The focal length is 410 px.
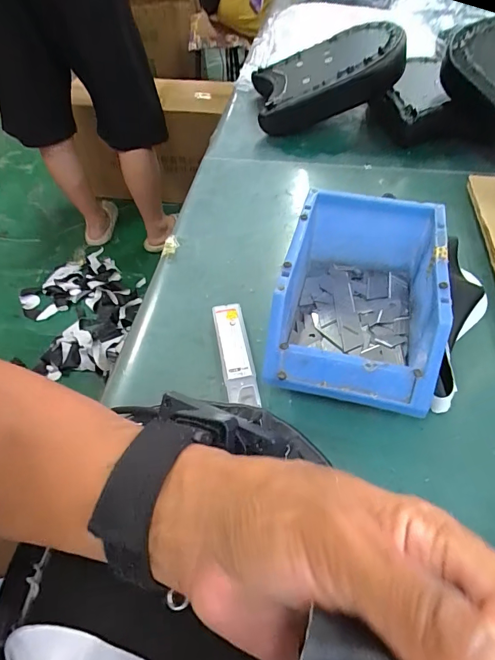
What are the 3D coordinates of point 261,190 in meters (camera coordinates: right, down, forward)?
(0.018, -0.171, 0.504)

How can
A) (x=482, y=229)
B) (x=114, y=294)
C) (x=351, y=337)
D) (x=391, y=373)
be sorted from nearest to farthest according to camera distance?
(x=391, y=373) → (x=351, y=337) → (x=482, y=229) → (x=114, y=294)

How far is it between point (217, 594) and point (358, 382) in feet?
0.580

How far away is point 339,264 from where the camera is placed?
0.405 meters

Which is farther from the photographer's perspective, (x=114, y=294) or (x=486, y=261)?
(x=114, y=294)

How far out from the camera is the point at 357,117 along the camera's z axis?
2.004ft

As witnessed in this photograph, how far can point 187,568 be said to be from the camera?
0.141m

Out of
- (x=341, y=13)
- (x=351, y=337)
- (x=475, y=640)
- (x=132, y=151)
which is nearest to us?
(x=475, y=640)

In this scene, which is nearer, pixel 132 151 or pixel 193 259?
pixel 193 259

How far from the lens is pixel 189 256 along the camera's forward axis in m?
0.424

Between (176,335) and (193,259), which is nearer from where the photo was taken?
(176,335)

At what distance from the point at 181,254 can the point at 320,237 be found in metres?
0.143

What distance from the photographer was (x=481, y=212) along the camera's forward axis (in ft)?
1.427

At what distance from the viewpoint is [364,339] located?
13.28 inches

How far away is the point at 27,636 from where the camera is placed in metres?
0.175

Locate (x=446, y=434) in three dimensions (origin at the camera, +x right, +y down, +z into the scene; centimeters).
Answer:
(14.4, 7.5, 28.9)

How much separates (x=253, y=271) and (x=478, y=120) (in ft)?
1.229

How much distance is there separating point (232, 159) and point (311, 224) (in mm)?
222

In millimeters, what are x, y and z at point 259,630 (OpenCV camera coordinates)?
(4, 98, 130)

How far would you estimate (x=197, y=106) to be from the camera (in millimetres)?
1358

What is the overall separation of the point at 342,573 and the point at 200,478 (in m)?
0.063

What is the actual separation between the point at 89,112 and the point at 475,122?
1192 millimetres

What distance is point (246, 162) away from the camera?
0.535 metres
